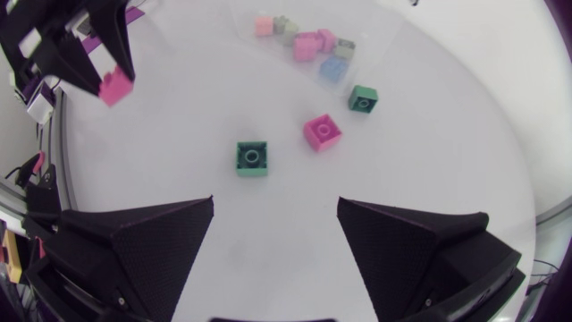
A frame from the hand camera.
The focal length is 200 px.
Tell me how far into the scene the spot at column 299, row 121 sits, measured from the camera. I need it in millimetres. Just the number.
249
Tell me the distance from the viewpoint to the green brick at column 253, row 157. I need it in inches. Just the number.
8.3
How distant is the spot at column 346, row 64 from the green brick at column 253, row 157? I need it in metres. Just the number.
0.150
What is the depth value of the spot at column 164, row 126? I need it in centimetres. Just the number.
24.1
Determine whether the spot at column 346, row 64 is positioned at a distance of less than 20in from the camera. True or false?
true
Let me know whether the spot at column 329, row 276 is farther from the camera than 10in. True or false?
false
